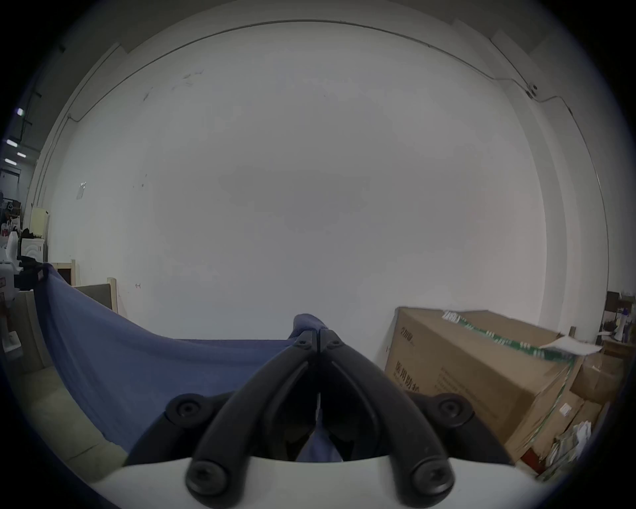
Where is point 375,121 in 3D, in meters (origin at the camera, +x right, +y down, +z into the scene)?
(0.265, -0.612, 0.695)

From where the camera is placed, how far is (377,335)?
0.67 metres

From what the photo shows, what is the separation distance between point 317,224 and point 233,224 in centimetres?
33.3

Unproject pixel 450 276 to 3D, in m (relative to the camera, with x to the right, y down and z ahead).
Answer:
(0.568, 0.094, 0.674)

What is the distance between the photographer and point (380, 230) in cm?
68.0

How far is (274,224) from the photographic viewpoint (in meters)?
0.68

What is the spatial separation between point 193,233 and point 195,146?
1.486 ft

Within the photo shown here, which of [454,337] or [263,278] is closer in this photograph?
[454,337]

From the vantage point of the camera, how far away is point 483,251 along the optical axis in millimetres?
673

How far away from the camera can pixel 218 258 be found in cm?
68.2

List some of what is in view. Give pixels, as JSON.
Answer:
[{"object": "shirt", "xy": [137, 362]}, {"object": "large cardboard box", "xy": [481, 366]}]

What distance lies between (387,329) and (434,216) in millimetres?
502

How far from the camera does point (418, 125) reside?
27.18 inches

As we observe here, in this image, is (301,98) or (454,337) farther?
(301,98)

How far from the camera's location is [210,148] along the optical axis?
70.0 cm

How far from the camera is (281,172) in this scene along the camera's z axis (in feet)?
2.27

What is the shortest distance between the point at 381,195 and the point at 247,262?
0.58m
